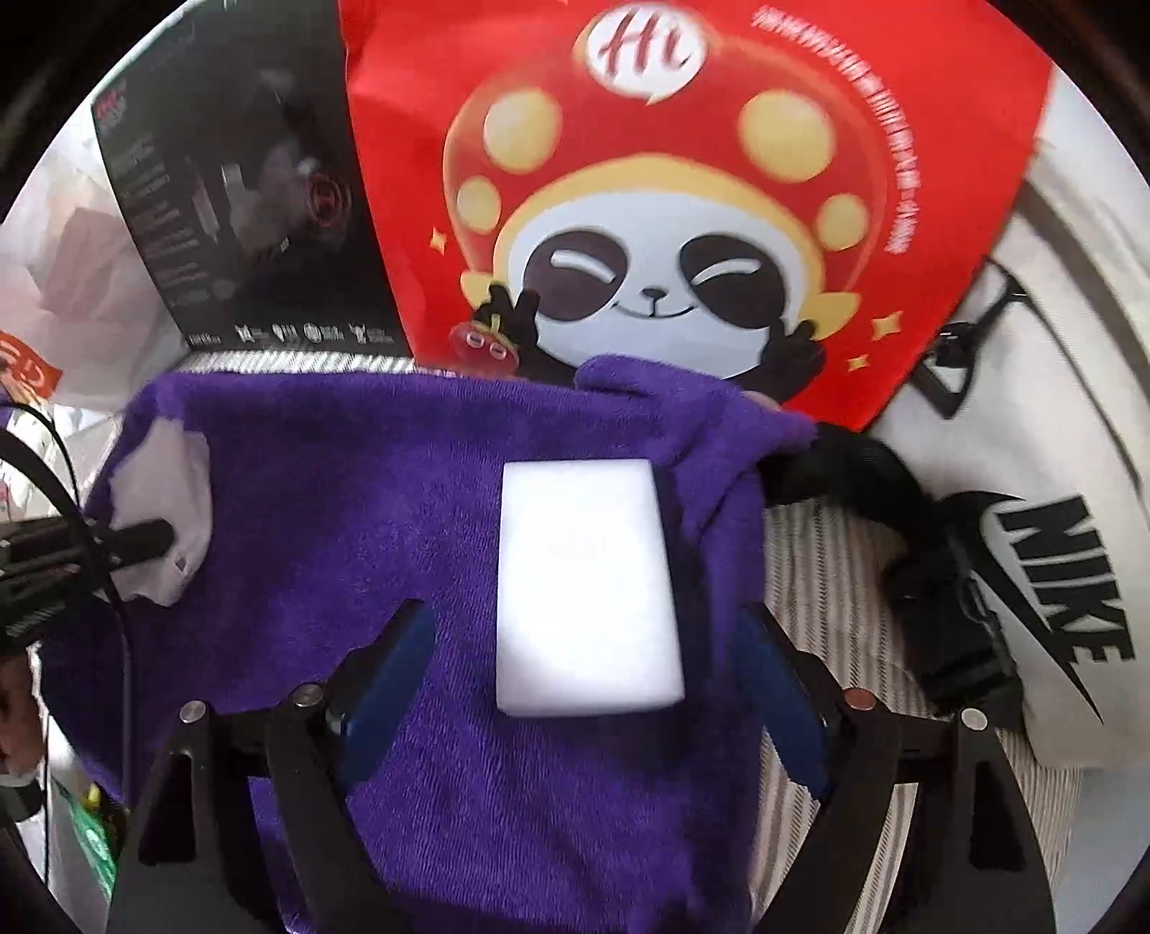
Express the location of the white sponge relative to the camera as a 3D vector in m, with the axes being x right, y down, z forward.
0.001, 0.029, 0.122
